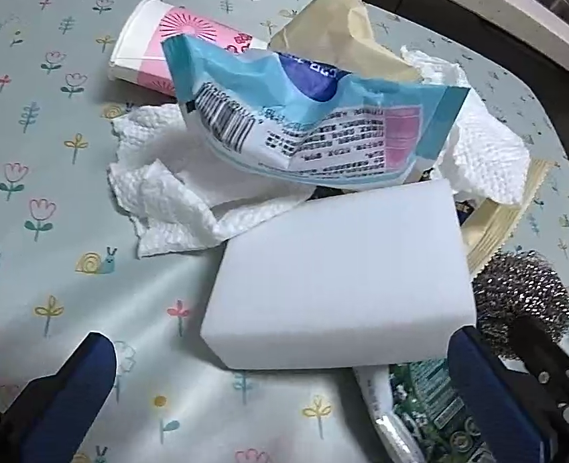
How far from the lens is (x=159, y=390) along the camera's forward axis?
16.7 centimetres

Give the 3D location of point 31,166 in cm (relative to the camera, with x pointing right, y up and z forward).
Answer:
(-14.0, 3.5, 19.5)

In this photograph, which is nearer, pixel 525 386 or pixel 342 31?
pixel 525 386

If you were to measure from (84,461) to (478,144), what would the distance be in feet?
0.79

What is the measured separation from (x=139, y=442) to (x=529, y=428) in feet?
0.49

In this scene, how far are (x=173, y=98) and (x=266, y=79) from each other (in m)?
0.11

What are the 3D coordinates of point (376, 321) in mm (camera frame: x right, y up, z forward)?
(31, -30, 134)

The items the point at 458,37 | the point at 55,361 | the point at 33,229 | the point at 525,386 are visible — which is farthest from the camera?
the point at 458,37

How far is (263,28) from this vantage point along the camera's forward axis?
311 millimetres

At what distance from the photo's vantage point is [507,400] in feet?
0.26

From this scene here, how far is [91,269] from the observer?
0.18m

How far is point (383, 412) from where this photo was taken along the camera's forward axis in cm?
16.7

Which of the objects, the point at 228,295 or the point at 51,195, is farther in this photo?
the point at 51,195

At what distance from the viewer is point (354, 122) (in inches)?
5.83

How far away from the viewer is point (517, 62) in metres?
0.51

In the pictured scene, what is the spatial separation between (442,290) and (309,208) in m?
0.07

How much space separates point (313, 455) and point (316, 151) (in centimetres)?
13.7

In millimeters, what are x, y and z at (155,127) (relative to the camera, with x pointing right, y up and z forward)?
(-67, 54, 204)

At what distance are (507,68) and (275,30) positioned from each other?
15.93 inches

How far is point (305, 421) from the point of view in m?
0.18

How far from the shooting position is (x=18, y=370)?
14.8 cm

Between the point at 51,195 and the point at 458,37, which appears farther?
the point at 458,37

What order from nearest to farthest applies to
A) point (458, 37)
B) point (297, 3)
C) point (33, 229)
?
point (33, 229)
point (297, 3)
point (458, 37)
